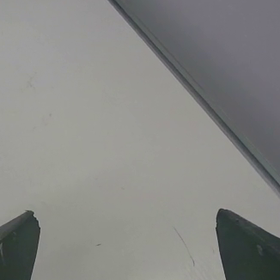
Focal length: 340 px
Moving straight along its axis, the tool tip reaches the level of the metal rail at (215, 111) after 30.2 cm.
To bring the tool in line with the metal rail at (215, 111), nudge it right.
